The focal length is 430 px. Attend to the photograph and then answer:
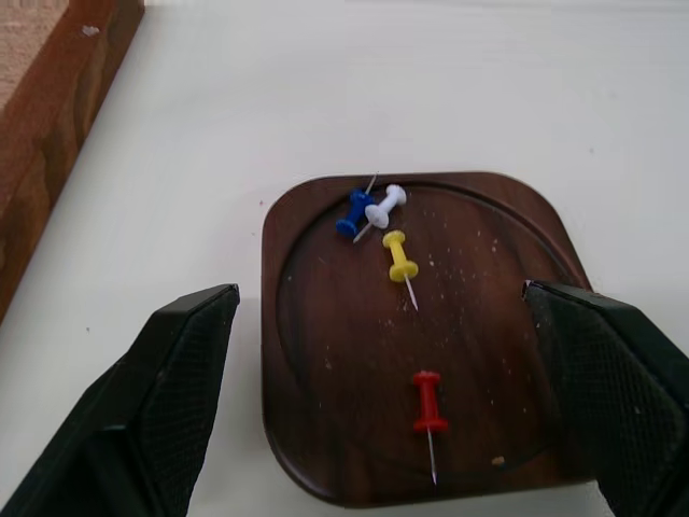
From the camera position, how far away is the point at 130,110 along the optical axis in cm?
15.2

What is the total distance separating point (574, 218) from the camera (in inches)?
5.46

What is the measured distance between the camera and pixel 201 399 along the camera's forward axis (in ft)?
0.25

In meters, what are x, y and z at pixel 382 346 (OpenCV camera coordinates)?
(0.012, 0.023, 0.113)

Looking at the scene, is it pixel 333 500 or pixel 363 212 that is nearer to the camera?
pixel 333 500

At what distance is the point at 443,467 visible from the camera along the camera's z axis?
97 mm

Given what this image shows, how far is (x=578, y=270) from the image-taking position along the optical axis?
129 millimetres

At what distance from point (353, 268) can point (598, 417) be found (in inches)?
2.81

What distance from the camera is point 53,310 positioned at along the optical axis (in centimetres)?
11.1

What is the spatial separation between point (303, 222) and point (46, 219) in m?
0.08

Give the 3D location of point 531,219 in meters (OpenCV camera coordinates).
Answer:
(0.063, -0.013, 0.138)

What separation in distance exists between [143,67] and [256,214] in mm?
88

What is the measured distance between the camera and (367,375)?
0.11 m

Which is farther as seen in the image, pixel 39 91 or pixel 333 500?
pixel 39 91

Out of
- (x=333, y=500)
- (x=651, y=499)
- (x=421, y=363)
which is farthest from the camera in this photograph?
(x=421, y=363)

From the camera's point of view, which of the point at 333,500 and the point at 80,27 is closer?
the point at 333,500

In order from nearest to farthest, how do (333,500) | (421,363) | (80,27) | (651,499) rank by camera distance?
(651,499) → (333,500) → (421,363) → (80,27)

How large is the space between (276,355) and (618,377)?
0.244ft

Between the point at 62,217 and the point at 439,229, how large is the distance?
0.382 ft

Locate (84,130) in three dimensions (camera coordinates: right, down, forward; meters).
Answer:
(-0.092, -0.047, 0.151)

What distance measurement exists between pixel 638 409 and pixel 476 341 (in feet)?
0.17

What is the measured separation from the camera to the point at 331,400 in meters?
0.10

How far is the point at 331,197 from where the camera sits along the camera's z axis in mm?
138
